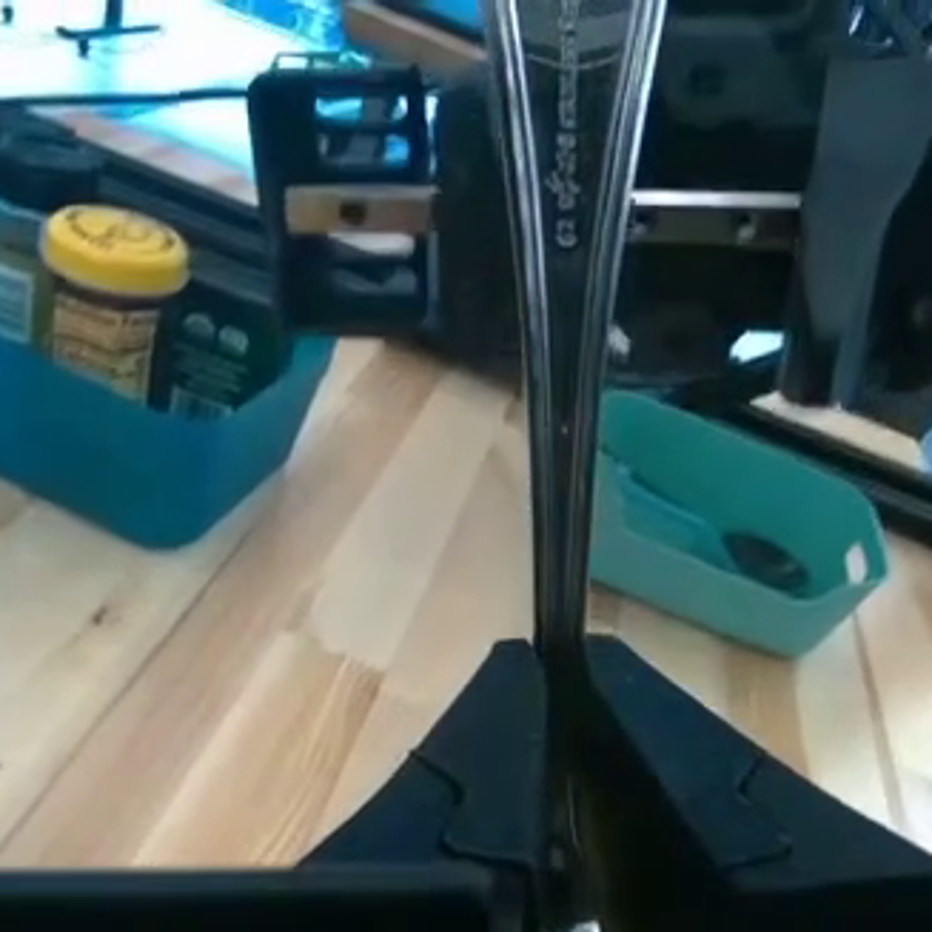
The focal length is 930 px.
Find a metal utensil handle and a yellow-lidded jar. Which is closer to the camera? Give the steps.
Metal utensil handle: pixel (574, 47), depth ≈ 8.8 cm
Yellow-lidded jar: pixel (118, 257), depth ≈ 31.8 cm
Depths: 8.8 < 31.8
Closer: metal utensil handle
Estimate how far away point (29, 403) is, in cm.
34.1
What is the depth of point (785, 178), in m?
0.18
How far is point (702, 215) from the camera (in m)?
0.18
